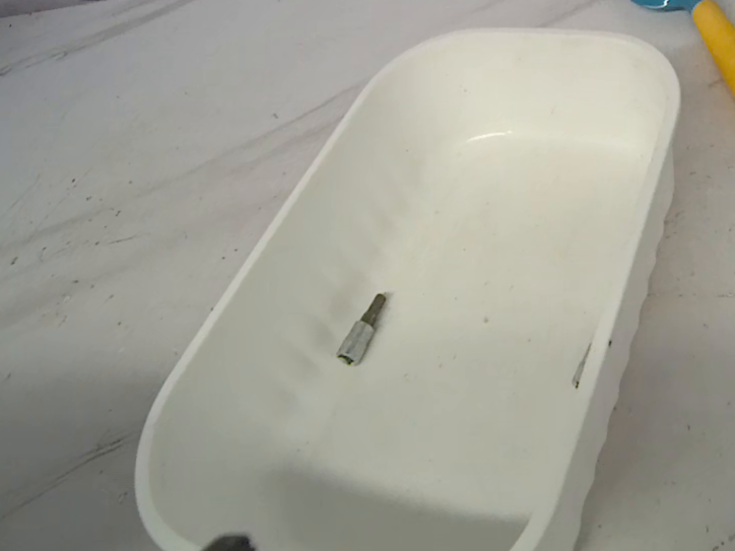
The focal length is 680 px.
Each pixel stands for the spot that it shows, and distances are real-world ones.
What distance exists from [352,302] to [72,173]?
0.964 ft

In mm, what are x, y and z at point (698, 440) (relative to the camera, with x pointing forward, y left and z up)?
(248, -126, -61)

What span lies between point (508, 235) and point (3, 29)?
635 millimetres

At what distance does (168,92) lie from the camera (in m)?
0.580

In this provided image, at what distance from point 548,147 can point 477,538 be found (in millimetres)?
187

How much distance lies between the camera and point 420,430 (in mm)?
309

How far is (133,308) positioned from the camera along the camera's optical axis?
1.467 feet

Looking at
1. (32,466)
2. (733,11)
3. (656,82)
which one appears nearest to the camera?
(656,82)

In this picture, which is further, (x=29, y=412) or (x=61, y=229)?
(x=61, y=229)

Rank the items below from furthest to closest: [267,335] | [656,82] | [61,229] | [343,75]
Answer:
[61,229]
[343,75]
[267,335]
[656,82]

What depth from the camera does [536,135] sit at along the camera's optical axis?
36.4 centimetres

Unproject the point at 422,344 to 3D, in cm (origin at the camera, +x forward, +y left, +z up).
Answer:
(33.3, -2.8, -2.9)

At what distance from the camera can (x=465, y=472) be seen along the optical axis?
288 mm

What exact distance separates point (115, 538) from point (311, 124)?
239 millimetres

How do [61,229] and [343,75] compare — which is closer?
[343,75]

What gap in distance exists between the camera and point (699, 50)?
0.351m

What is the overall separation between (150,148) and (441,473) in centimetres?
34.3

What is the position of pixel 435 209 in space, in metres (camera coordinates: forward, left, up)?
(0.377, -0.038, 0.034)

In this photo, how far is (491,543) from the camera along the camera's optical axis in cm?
26.8

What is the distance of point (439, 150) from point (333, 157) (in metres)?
0.072

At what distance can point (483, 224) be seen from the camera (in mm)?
354

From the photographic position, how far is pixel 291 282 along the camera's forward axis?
334 millimetres

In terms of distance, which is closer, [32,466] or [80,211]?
[32,466]
